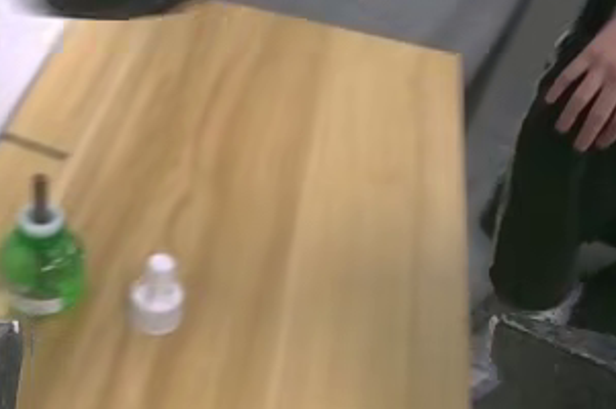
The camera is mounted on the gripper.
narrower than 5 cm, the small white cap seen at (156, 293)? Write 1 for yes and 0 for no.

1

